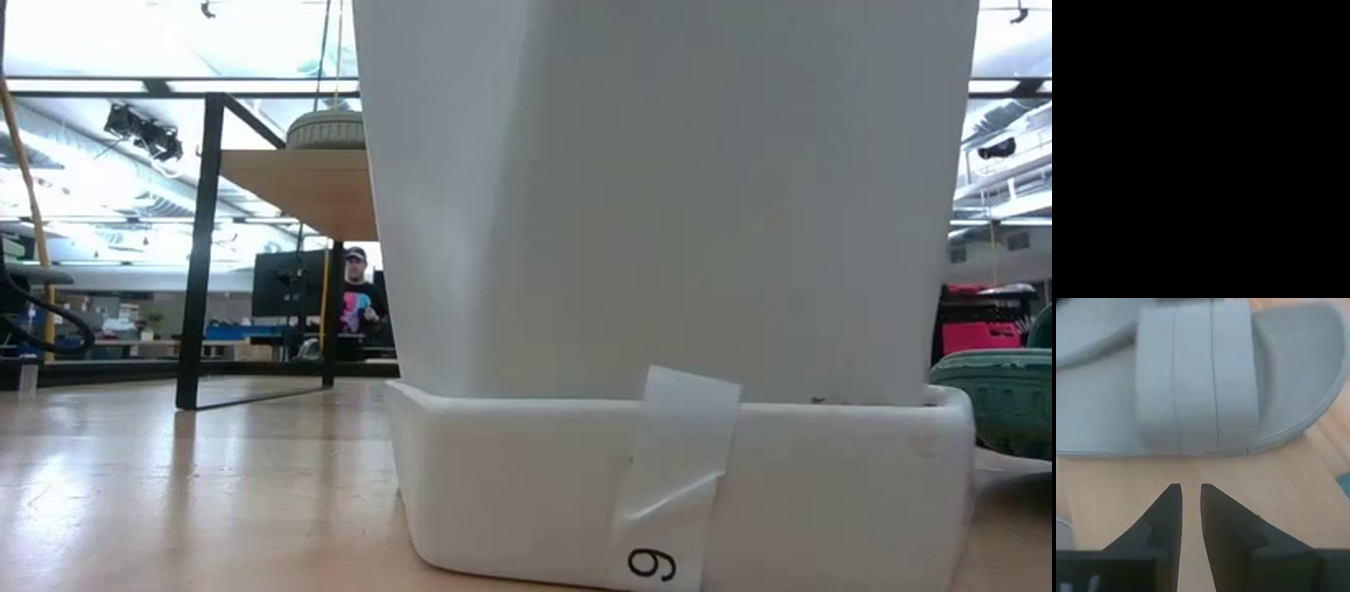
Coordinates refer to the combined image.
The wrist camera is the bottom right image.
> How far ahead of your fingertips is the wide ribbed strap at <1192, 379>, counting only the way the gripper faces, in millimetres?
59 millimetres.
